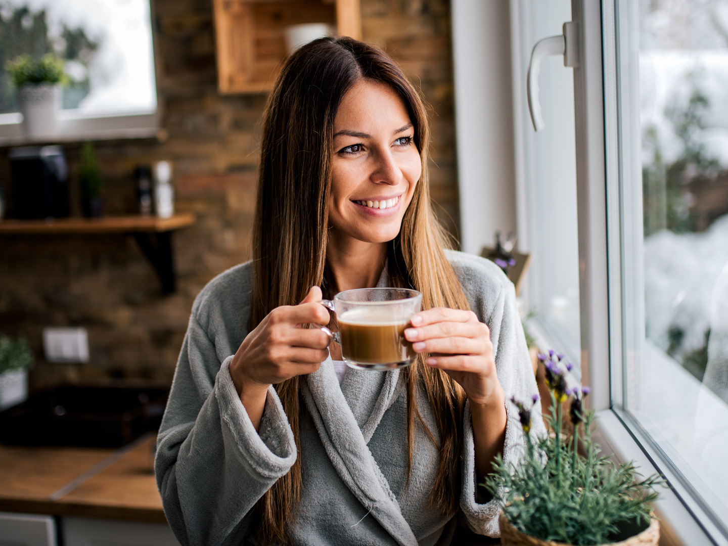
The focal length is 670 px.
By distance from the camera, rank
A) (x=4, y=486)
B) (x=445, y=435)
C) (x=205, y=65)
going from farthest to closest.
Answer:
1. (x=205, y=65)
2. (x=4, y=486)
3. (x=445, y=435)

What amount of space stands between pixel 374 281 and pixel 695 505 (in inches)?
27.1

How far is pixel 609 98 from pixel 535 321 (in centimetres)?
108

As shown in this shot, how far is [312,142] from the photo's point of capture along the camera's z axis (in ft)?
3.90

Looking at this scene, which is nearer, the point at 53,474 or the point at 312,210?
the point at 312,210

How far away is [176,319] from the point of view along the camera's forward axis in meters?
2.68

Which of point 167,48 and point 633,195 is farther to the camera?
point 167,48

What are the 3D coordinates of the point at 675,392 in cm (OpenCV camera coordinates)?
(56, 21, 121)

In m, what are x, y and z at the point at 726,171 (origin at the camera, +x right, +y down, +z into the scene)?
(0.62, -0.18, 1.16)

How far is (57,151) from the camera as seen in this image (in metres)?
2.61

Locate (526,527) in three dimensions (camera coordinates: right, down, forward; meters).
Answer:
(0.19, 0.30, 0.79)

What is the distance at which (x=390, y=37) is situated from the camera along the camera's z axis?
2.33 m

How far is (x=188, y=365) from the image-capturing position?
131 centimetres

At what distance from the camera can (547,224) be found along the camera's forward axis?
7.00ft

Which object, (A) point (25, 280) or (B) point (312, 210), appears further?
(A) point (25, 280)

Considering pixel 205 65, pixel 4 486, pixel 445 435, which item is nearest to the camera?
pixel 445 435

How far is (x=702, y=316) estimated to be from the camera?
1.17m

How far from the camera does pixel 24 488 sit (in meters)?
2.04

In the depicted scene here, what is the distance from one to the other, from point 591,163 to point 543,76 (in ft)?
2.86

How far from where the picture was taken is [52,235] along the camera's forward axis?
9.07ft

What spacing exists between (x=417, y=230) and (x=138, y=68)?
184 cm

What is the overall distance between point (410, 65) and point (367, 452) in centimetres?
155

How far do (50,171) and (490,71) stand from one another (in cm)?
167
